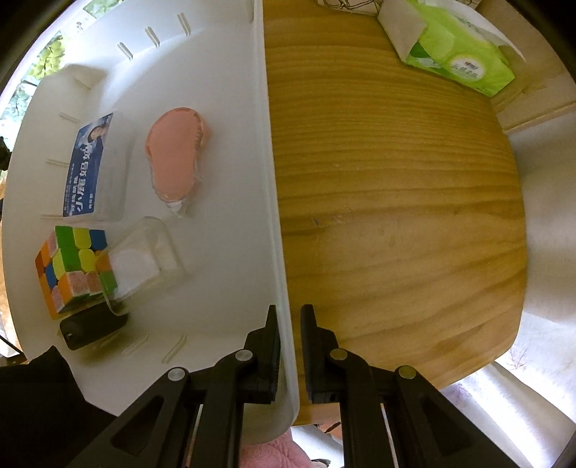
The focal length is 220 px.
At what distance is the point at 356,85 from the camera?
134 millimetres

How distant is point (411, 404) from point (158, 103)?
24.3 centimetres

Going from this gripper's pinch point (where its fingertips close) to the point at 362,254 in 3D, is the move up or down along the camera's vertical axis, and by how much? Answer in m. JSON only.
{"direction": "up", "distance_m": 0.036}

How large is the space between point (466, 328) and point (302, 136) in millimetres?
217

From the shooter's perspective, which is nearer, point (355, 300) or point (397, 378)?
point (397, 378)

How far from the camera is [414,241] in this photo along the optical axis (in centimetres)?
14.4

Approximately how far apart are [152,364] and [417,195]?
22.0 cm

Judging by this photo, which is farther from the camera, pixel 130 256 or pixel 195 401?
pixel 130 256

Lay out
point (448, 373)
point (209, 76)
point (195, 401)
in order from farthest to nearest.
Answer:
point (448, 373) → point (209, 76) → point (195, 401)

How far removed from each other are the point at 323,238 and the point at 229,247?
0.201 feet

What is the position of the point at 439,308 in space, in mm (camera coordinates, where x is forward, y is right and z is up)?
(149, 120, -45)

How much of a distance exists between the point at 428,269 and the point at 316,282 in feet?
0.287

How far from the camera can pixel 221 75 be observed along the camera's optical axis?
0.128m

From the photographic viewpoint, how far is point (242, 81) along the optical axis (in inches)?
5.08

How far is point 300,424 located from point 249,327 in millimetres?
109

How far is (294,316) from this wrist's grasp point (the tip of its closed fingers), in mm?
19

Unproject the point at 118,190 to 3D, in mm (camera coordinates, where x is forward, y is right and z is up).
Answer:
(133, -140, 51)

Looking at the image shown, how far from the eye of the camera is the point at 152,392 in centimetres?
5.3

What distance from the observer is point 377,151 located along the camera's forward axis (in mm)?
139

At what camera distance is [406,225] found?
143mm

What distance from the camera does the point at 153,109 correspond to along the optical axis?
130 millimetres

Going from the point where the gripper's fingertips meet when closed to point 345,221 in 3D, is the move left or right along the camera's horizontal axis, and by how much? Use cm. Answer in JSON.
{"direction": "right", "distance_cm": 3.4}

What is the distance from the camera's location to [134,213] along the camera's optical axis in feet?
0.454

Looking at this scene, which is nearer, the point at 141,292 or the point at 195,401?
the point at 195,401

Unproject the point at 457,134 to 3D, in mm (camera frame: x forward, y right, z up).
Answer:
(136, 148, 108)

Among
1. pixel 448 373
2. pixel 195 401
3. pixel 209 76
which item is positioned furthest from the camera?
pixel 448 373

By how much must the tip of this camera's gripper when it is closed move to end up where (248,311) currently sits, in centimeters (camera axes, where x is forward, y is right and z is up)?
(1.5, -3.1, -0.3)
